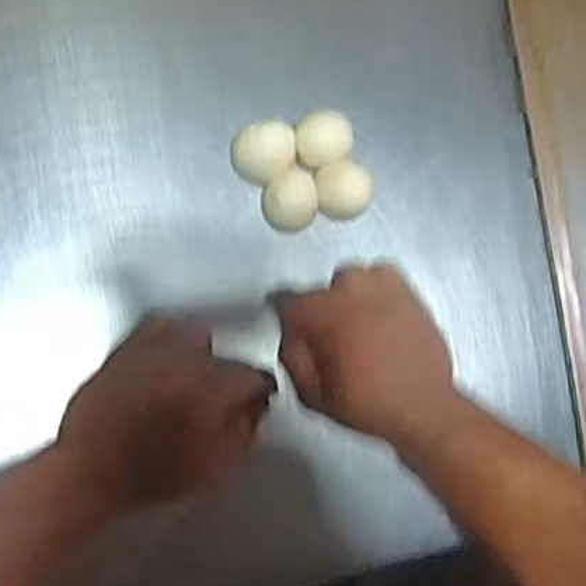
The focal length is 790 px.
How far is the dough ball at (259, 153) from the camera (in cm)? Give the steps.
Edge pixels: (260, 121), (260, 186)
Physical size ≈ 4.3 cm
Size in the image = 186 - 121 = 65 px
Distance = focal length · physical size / size in the image = 790 · 4.3 / 65 = 52.3 cm
